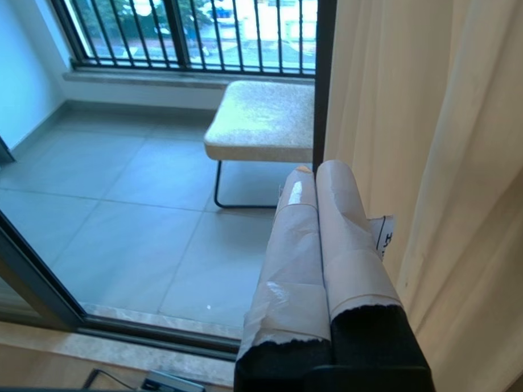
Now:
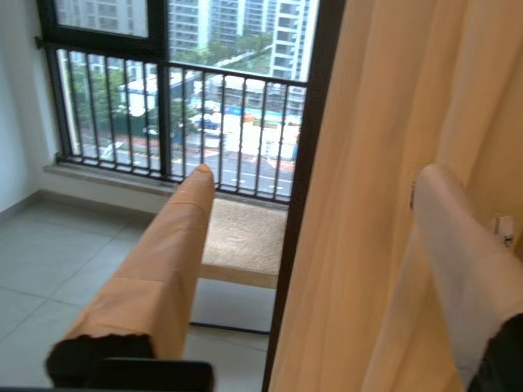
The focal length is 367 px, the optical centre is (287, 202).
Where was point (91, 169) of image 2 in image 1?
[110, 70]
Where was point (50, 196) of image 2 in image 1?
[78, 105]
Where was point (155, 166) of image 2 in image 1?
[172, 57]
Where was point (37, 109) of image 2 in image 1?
[38, 11]
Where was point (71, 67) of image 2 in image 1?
out of view
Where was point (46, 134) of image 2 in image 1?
[55, 39]
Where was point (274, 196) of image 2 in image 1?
[300, 70]
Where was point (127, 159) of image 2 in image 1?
[142, 55]
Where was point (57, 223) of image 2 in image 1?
[92, 130]
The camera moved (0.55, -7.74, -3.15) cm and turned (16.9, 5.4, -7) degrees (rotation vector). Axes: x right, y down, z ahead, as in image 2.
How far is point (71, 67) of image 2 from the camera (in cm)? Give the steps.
Match in image 1: out of view, so can't triangulate
Depth ≈ 232.3 cm
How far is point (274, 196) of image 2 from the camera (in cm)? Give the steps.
Match in image 1: (300, 70)
Lens distortion: small
With the camera's turn undone = (300, 70) rotated by (-16.9, -5.4, 7) degrees = (274, 184)
Parallax in y = 184 - 196 = -12 px
Pixels from centre = 184 - 202 = -18 px
Depth = (focal length × move down - pixels from centre × move ahead) / parallax = (367 × (-7.74) - (-18) × (-3.15)) / (-12) = (-2840.58 - 56.7) / (-12) = -2897.28 / (-12) = 241.4 cm
